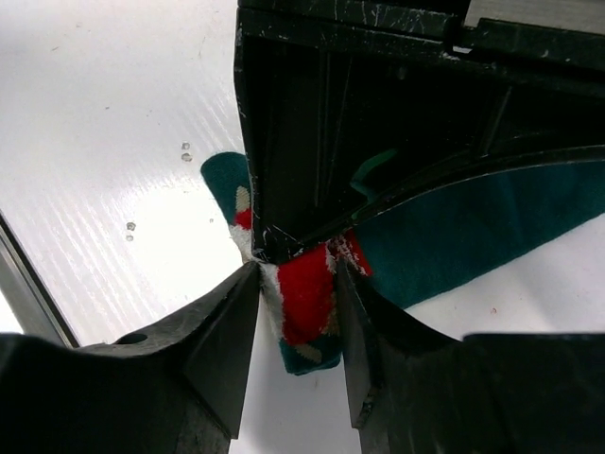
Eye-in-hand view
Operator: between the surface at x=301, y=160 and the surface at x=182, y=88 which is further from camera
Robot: the surface at x=182, y=88
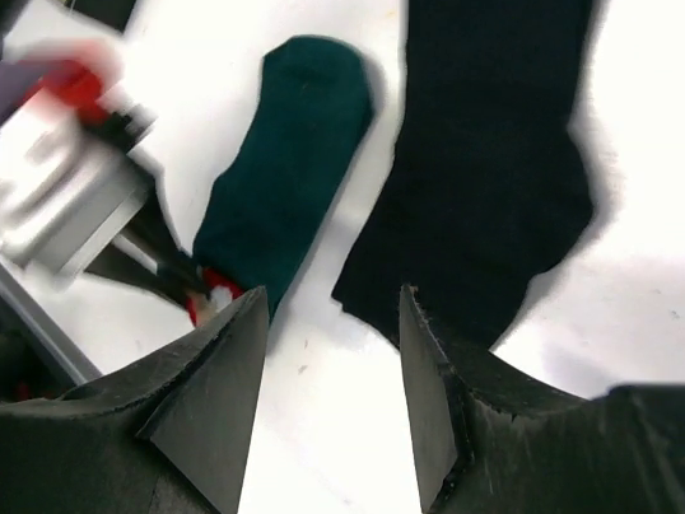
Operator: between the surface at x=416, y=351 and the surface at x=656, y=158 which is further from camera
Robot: the surface at x=656, y=158
